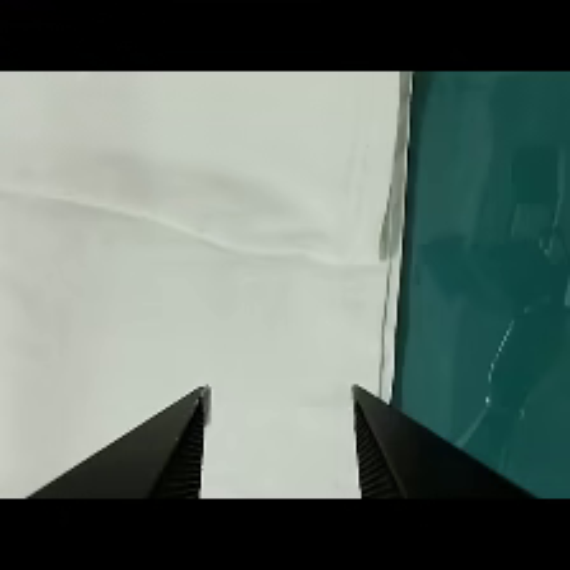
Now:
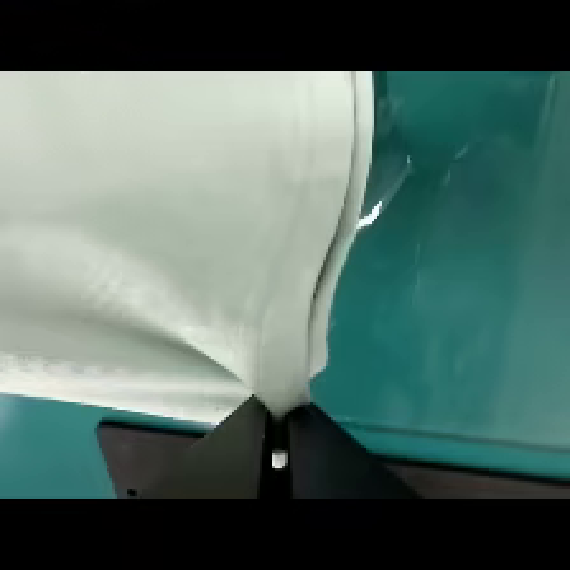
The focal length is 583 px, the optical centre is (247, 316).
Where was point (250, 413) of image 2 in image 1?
on the gripper
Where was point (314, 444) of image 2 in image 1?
on the gripper
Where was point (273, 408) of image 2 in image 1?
on the gripper
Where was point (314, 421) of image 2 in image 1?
on the gripper
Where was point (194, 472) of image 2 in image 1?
on the gripper
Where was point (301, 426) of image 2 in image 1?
on the gripper
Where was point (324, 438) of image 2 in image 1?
on the gripper
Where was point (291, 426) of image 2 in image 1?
on the gripper
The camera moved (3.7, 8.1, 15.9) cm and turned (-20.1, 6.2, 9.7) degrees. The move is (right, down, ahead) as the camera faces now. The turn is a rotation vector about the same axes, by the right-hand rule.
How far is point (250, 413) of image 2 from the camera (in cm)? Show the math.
Match in image 1: it moves with the camera, so can't triangulate
Depth ≈ 14.6 cm
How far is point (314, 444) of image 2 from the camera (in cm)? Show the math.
Match in image 1: it moves with the camera, so can't triangulate
Depth ≈ 12.9 cm
